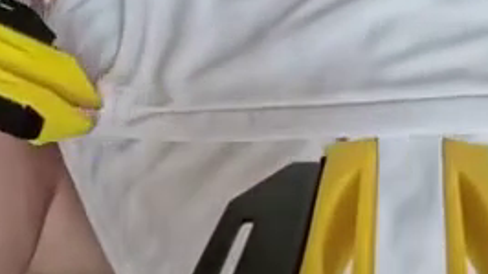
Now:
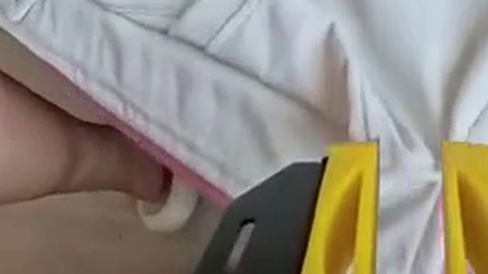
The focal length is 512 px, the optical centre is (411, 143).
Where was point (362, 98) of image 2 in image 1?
out of view
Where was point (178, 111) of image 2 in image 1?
out of view
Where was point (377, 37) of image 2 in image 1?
out of view
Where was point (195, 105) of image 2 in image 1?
out of view
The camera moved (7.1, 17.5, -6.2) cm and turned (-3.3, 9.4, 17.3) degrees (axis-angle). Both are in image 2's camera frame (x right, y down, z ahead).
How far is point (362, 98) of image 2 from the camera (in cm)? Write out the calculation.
Match in image 1: out of view, so can't triangulate
Depth by eye ≈ 25.3 cm
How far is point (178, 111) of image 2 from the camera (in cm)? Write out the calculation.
Match in image 1: out of view, so can't triangulate
Depth by eye ≈ 27.8 cm
